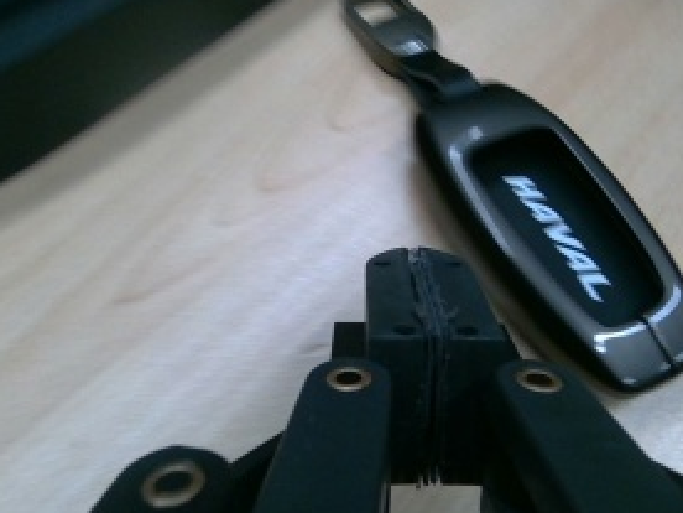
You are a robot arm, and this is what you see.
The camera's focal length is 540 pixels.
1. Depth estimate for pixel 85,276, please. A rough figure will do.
137mm.
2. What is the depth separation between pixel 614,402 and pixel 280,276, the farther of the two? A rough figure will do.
20mm.
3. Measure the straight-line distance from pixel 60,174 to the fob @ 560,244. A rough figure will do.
136mm.
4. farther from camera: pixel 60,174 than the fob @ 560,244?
Yes.
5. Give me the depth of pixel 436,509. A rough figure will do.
103mm.
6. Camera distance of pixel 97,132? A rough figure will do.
162mm.
